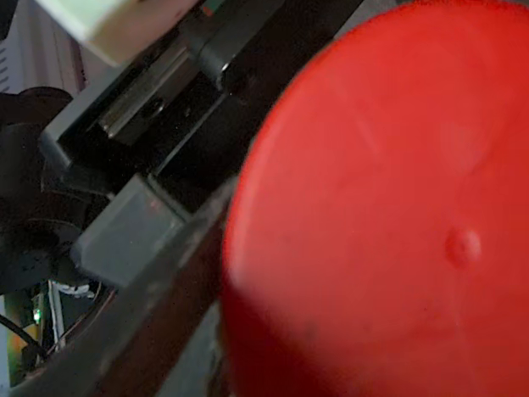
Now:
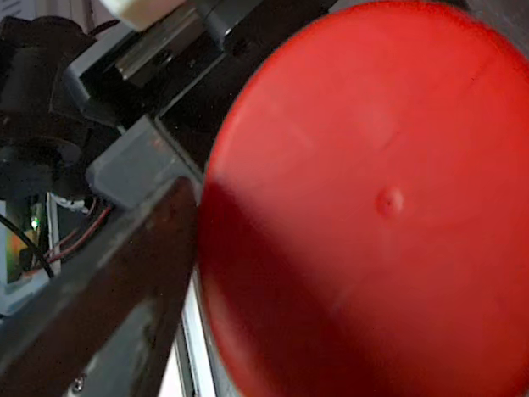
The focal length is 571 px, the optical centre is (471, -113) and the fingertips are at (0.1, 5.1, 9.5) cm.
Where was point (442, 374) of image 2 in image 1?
out of view
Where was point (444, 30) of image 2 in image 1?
[491, 23]
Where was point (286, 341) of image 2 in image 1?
out of view
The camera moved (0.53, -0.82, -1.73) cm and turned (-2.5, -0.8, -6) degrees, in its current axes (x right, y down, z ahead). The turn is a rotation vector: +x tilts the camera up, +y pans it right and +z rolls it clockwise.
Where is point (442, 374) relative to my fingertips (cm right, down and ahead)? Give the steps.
In image 1: out of view, so can't triangulate
Depth ~ 8.3 cm
Right of the camera ~ -0.4 cm
Down from the camera ~ 6.6 cm
From the fingertips = (right, down, depth) - fingertips = (-0.4, 6.6, 8.3) - (0.1, 5.1, 9.5) = (-0.5, 1.5, -1.2) cm
Between the fingers? yes
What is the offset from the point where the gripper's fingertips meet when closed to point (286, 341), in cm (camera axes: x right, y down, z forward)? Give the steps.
In image 1: out of view, so can't triangulate
Depth ~ 8.5 cm
Right of the camera ~ -2.8 cm
Down from the camera ~ 6.3 cm
From the fingertips = (right, down, depth) - fingertips = (-2.8, 6.3, 8.5) - (0.1, 5.1, 9.5) = (-2.9, 1.2, -1.0) cm
Between the fingers? maybe
